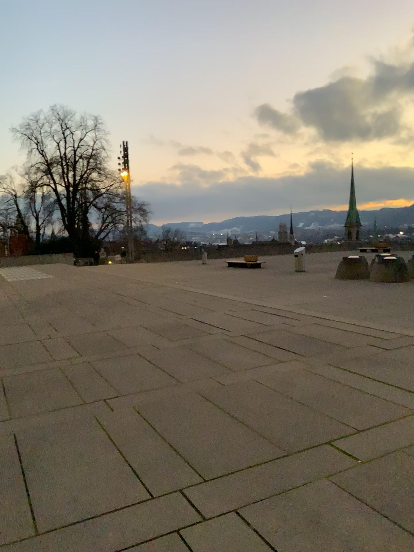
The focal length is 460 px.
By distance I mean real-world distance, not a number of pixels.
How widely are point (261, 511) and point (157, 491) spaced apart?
0.73m

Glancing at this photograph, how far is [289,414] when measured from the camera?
4.33m

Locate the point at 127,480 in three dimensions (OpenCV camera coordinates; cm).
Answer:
(-57, 152, 332)

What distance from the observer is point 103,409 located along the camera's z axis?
4691 millimetres

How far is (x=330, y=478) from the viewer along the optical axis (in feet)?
10.5

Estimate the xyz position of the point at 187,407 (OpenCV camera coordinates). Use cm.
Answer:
(-19, 139, 463)

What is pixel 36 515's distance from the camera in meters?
2.92

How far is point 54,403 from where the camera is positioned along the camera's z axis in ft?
16.0

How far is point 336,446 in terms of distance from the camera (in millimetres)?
3668

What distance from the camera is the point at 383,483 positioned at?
312 cm

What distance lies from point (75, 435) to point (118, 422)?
43 cm

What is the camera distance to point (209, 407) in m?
4.61

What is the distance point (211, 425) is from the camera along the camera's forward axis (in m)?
4.20

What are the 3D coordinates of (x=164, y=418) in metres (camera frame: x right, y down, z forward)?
(-0.41, 1.42, 4.41)
